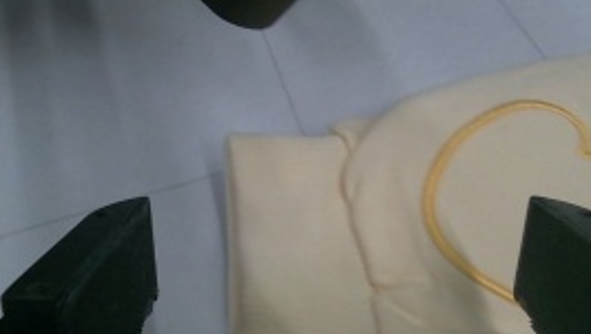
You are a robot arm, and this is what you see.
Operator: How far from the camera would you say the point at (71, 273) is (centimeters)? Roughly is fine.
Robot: 7 centimeters
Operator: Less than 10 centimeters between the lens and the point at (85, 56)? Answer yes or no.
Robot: no
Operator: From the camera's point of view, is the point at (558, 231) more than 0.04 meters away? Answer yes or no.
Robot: yes
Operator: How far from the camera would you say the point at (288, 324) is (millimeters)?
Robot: 104 millimeters
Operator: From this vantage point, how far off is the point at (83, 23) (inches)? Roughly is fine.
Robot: 8 inches
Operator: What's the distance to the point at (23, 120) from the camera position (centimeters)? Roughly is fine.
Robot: 17 centimeters
